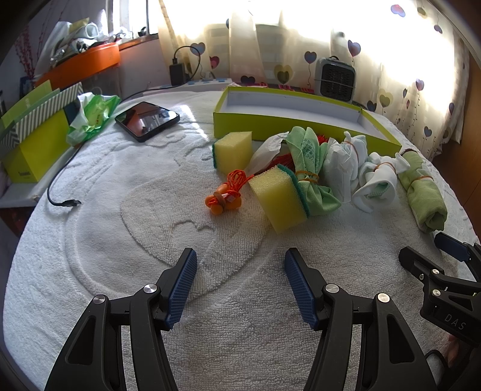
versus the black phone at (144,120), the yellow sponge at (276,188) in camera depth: closer
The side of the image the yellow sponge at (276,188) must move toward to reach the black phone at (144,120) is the left.
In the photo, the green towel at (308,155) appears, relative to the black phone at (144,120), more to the right.
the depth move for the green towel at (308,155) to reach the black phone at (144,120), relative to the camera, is farther
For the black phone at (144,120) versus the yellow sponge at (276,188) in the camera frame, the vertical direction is up.
